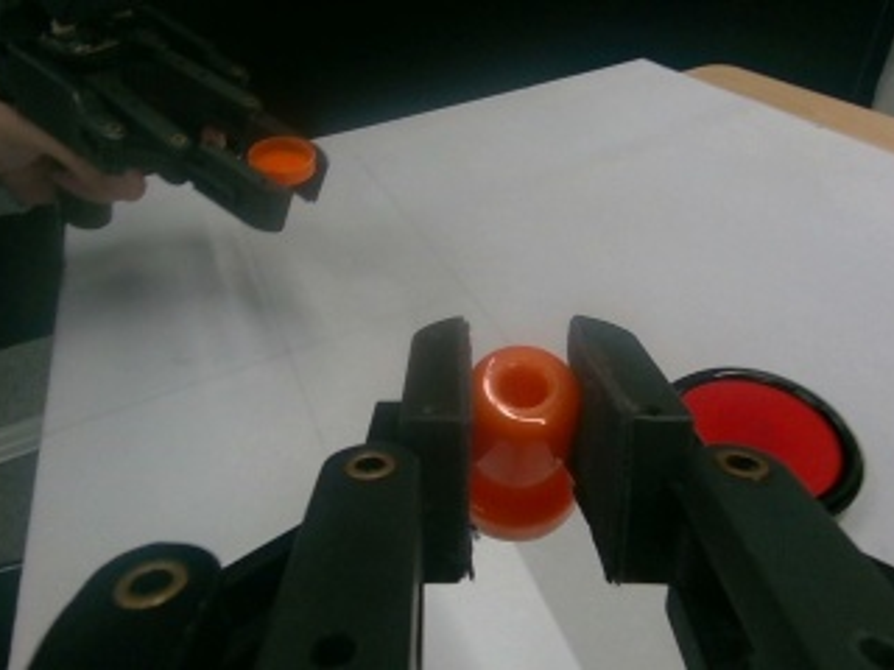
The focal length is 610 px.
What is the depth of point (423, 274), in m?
0.322
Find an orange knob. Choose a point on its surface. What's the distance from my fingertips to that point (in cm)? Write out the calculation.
Where the fingertips would meet: at (512, 380), depth ≈ 11.2 cm
Orange knob: at (526, 395), depth ≈ 9.6 cm
Forward = object depth - fingertip depth = 9.6 - 11.2 = -1.6 cm
Right of the fingertips ≈ 0.1 cm
Down from the fingertips ≈ 0.1 cm
Straight-line distance = √(forward² + right² + down²) = √((-1.6)² + 0.1² + 0.1²) = 1.6 cm
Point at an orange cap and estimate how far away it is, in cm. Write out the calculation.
Pixel: (283, 157)
Edge pixels: (250, 161), (314, 161)
Size in pixels = 314 - 250 = 64 px
True size ≈ 2.5 cm
Distance from the camera = focal length · true size / size in pixels = 610 · 2.5 / 64 = 23.8 cm
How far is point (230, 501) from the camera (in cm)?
22.2
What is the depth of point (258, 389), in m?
0.265
